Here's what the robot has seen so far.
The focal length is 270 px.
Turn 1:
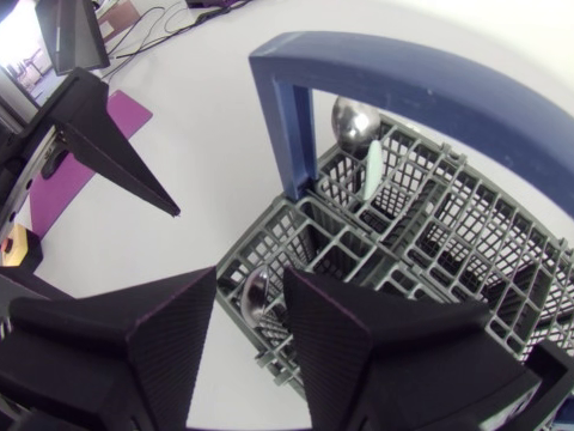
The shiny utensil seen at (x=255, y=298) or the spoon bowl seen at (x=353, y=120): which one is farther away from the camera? spoon bowl
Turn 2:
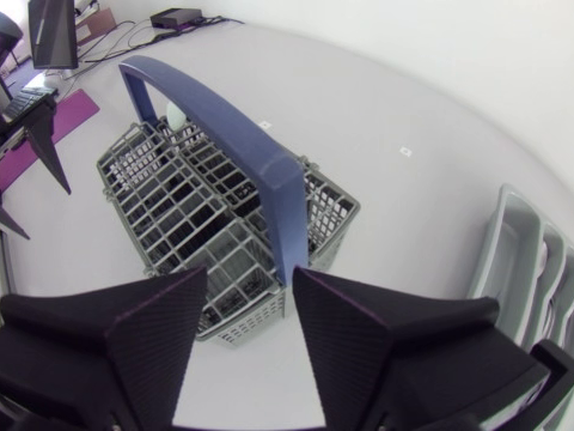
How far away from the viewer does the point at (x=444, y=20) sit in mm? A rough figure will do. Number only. 388
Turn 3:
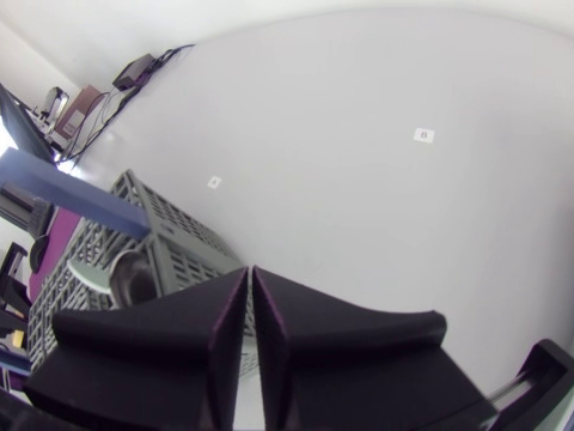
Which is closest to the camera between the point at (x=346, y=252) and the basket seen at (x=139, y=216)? basket seen at (x=139, y=216)
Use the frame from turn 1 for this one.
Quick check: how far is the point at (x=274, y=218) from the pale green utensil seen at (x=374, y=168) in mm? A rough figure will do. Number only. 57
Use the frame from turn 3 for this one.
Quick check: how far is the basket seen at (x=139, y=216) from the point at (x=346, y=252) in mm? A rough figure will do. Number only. 150
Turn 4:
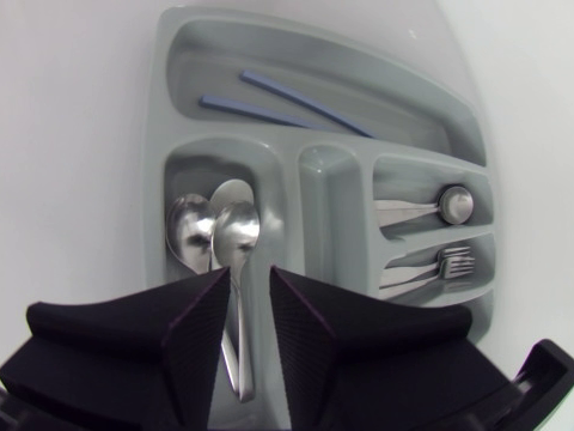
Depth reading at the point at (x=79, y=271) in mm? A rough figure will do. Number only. 111
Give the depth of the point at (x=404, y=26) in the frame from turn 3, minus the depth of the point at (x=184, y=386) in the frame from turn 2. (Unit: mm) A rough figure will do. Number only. 66
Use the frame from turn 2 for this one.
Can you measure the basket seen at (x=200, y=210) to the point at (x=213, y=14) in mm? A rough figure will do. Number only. 1012
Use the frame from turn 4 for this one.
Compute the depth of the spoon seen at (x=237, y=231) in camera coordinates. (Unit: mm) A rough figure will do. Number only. 127
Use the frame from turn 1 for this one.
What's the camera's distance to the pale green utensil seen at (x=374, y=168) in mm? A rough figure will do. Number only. 117
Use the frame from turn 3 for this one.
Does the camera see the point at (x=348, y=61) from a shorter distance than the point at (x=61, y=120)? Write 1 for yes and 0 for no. 1
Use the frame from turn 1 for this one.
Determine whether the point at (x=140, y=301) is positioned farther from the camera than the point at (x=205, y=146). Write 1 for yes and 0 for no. 0
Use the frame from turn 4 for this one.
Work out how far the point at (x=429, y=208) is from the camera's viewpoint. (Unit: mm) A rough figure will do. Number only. 255
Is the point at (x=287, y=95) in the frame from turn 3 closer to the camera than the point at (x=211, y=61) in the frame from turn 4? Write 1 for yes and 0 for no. 0
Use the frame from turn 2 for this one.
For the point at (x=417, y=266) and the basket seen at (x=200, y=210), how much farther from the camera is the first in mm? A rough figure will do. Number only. 103
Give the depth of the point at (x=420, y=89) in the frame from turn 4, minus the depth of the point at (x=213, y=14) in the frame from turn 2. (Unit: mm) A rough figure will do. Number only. -592
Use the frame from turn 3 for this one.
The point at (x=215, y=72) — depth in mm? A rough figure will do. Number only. 471
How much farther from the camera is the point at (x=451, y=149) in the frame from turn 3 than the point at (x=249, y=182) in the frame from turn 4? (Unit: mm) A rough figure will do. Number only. 51
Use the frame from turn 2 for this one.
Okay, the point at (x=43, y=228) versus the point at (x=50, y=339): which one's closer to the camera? point at (x=50, y=339)
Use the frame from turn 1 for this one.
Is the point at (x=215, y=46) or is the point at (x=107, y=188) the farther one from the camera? point at (x=215, y=46)
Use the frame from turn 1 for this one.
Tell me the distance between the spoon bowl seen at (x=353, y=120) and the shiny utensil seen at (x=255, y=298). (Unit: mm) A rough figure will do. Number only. 101
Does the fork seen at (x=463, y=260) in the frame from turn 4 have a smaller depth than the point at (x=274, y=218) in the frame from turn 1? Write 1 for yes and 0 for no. 0
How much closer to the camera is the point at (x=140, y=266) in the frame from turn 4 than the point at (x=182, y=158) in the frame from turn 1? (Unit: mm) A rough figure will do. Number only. 222
